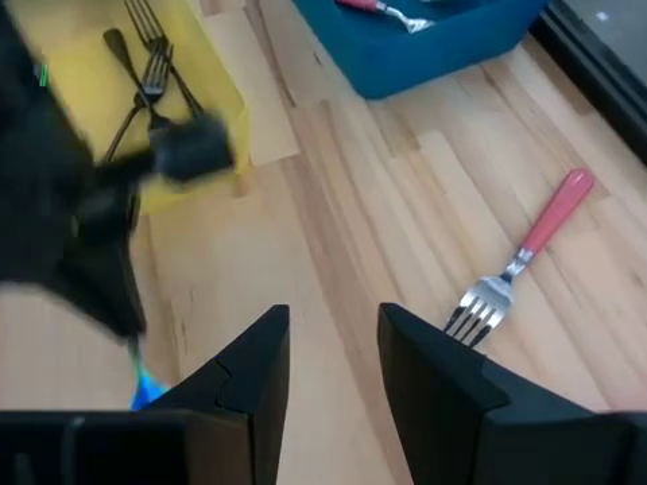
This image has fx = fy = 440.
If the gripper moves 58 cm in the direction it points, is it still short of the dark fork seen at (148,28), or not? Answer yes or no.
No.

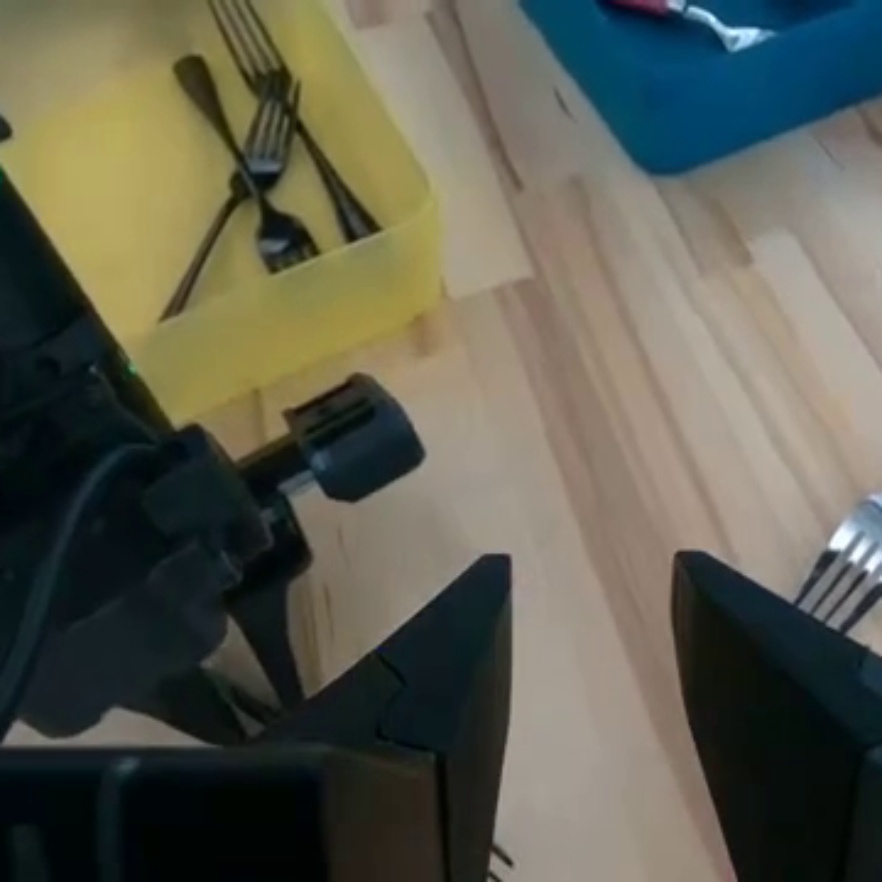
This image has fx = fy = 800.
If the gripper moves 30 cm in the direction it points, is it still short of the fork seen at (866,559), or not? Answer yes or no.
No.

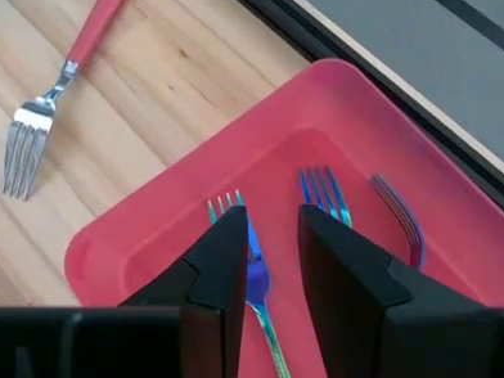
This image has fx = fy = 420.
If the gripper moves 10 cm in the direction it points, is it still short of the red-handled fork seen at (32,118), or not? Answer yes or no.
Yes.

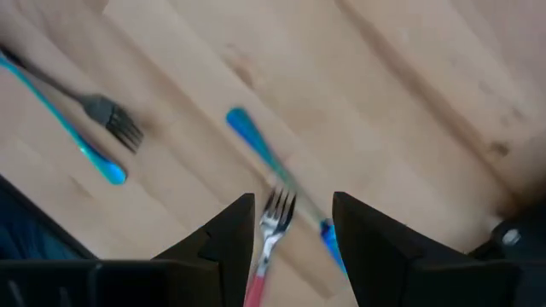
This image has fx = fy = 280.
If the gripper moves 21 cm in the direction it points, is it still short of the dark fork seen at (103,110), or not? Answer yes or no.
No.

